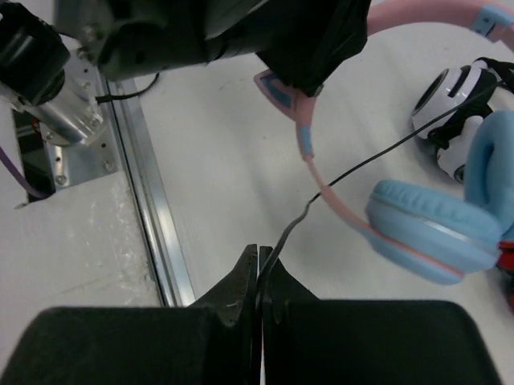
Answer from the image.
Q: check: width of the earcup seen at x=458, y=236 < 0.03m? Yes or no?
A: no
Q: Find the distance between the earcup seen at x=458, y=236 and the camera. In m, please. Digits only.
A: 0.200
